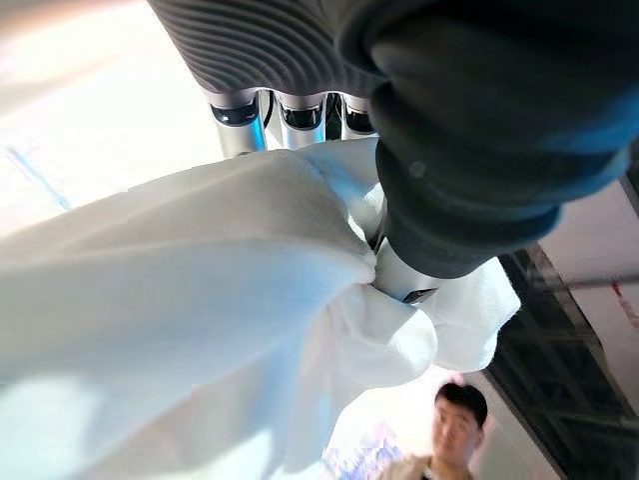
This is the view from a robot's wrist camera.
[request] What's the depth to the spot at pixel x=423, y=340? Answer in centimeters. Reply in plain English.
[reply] Seen from the camera, the spot at pixel x=423, y=340 lies at a depth of 9.5 cm.
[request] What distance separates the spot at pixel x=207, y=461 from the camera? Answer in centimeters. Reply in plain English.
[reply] The depth of the spot at pixel x=207, y=461 is 8.6 cm.
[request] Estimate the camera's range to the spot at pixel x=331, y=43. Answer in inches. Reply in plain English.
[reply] The range from the camera to the spot at pixel x=331, y=43 is 2.6 in.
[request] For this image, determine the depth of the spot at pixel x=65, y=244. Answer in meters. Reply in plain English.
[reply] In this image, the depth of the spot at pixel x=65, y=244 is roughly 0.076 m.
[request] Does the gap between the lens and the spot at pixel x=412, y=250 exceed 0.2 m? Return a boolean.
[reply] False
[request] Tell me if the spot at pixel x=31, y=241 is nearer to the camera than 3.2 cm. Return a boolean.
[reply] False
